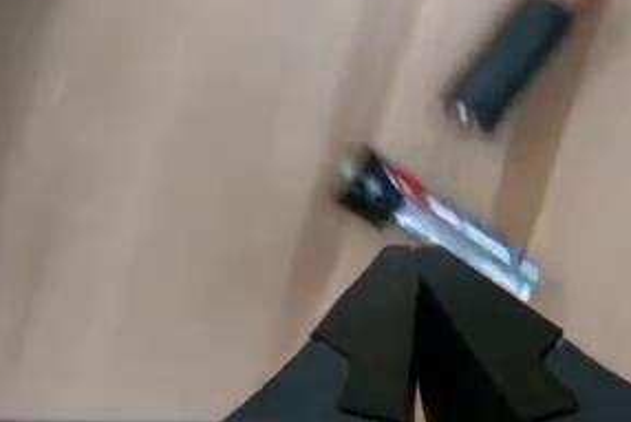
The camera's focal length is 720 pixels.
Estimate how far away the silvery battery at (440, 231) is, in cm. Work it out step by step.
True size ≈ 5.1 cm
Opposite edges: (345, 170), (534, 293)
Apparent size = √((534 - 345)² + (293 - 170)²) = 225 px
Depth = focal length · true size / apparent size = 720 · 5.1 / 225 = 16.3 cm
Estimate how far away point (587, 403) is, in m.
0.061
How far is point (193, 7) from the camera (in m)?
0.143
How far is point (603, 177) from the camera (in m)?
0.167
